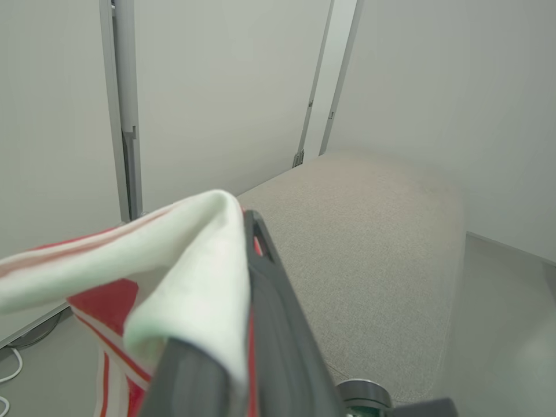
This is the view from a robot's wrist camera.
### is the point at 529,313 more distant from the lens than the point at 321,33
no

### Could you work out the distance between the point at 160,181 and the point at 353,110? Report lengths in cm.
99.5

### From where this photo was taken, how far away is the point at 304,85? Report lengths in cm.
134.7

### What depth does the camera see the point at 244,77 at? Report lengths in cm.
95.3

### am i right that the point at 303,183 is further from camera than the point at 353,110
no

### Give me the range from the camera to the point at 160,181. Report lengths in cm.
82.2

